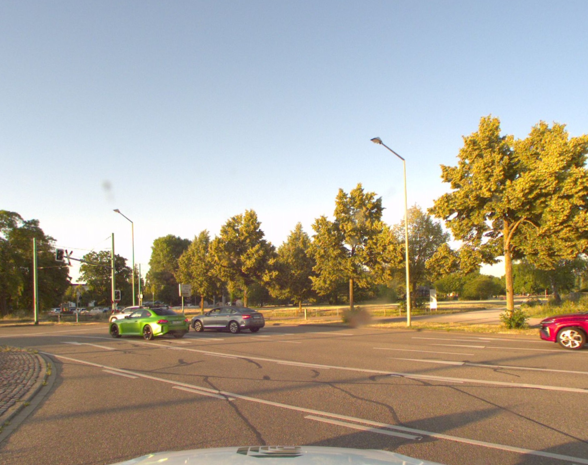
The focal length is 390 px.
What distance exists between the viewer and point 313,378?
24.9ft

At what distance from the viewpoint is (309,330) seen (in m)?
21.7

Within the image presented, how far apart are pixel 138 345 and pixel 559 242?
18.1 meters

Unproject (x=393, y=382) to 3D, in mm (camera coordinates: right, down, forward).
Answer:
(1874, 2812, 7304)

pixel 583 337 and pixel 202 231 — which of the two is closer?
pixel 583 337

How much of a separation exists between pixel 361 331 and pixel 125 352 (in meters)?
12.8

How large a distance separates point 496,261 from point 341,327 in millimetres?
9030

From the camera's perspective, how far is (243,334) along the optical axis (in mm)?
19475

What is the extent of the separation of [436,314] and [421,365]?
24020 mm

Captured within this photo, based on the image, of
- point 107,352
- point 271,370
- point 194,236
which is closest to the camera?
point 271,370

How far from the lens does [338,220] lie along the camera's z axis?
2646 cm

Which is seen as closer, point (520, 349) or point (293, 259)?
point (520, 349)

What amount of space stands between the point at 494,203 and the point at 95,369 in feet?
58.5

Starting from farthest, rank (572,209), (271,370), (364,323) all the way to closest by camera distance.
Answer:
(364,323) > (572,209) > (271,370)

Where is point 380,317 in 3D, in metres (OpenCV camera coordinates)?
(6.79, 6.68, 31.05)

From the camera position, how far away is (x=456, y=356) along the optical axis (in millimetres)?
10803

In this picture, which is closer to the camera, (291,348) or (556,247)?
(291,348)

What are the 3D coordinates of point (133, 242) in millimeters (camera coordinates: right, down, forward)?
(-15440, 939, 36804)

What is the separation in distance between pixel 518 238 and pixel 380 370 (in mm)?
14105

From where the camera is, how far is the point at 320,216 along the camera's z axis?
25900 mm

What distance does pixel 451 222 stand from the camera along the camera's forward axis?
73.0 ft

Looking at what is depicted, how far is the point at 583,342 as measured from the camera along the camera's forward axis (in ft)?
40.9

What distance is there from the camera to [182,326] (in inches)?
645
